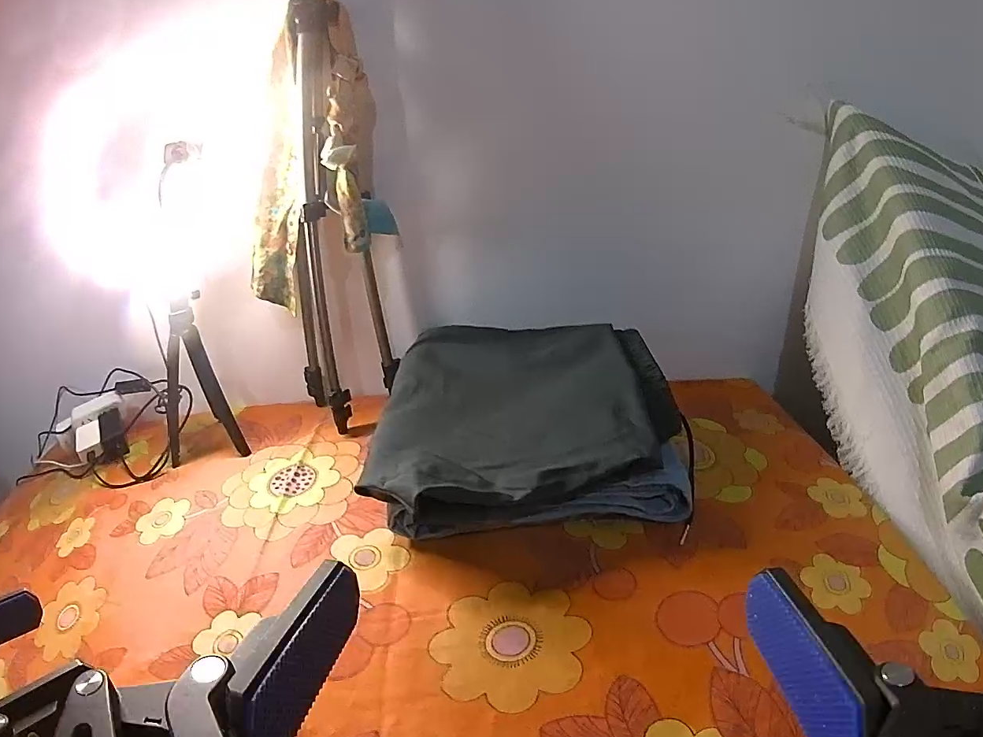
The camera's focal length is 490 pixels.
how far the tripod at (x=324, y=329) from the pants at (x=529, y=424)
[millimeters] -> approximately 251 millimeters
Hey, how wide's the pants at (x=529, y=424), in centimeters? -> approximately 26.0 centimeters
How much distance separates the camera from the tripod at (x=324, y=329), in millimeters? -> approximately 472 millimeters
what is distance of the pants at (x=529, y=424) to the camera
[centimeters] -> approximately 40.5 centimeters
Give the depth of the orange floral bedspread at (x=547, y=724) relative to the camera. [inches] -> approximately 9.8 inches
